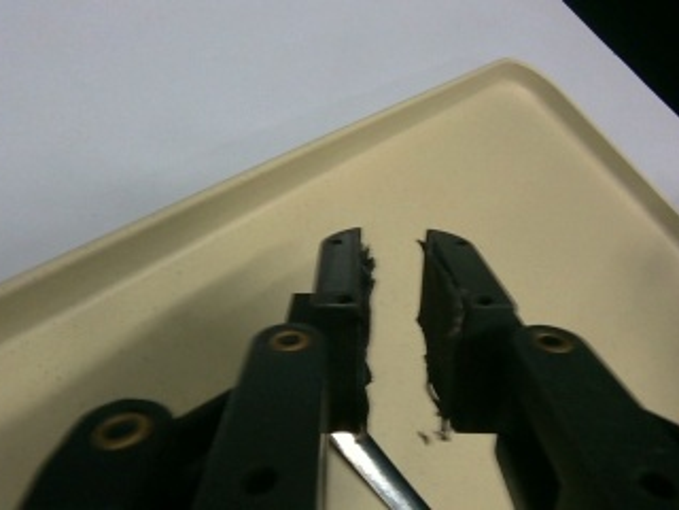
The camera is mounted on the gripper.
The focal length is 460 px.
**Question:** How far away does the surface at (x=544, y=49) sit from the point where this was shot? [cm]
**Answer:** 33.3 cm

**Question:** Can you see whether the surface at (x=453, y=200) or the surface at (x=151, y=81) is farther from the camera?
**Answer:** the surface at (x=453, y=200)

**Question:** Find the tray. Give the pixel, then the depth in cm.
**Answer:** (x=561, y=160), 25.5 cm

